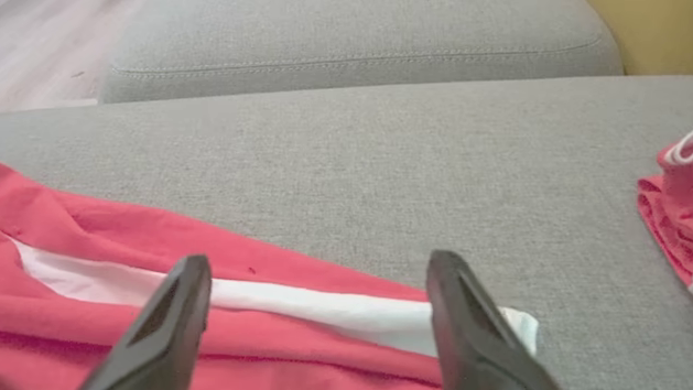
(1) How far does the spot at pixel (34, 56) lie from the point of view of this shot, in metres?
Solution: 1.479
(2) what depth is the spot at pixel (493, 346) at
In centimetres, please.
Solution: 8.1
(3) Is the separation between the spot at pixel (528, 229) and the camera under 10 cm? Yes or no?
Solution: no
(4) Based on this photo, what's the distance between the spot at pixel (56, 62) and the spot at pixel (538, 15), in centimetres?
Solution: 132.1
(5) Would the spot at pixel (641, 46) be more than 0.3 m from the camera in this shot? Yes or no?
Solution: yes
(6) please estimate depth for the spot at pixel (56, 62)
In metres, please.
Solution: 1.443
